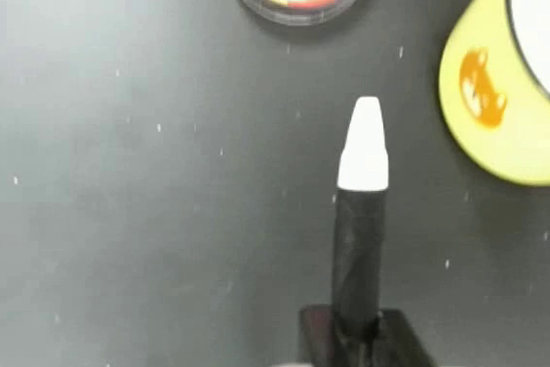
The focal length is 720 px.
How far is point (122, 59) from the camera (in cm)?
31.1
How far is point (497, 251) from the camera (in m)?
0.311
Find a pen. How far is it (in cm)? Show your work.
Position in the image: (360, 243)
Edge pixels: (334, 218), (384, 221)
Size in the image = sqrt((384 - 334)^2 + (221 - 218)^2) = 50 px
True size ≈ 1.1 cm
Distance = focal length * true size / size in the image = 720 * 1.1 / 50 = 15.8 cm
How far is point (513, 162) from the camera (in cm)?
28.9
